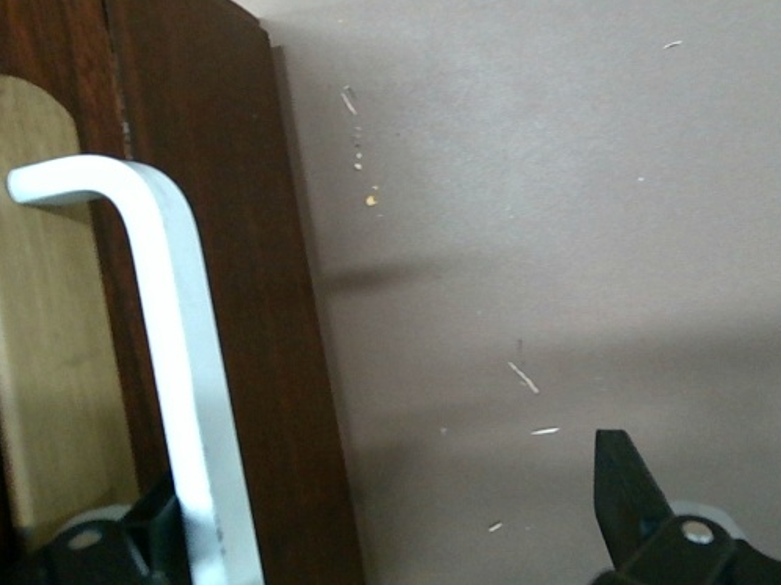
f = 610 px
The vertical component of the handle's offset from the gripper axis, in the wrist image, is 3 cm up.
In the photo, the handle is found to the left of the gripper.
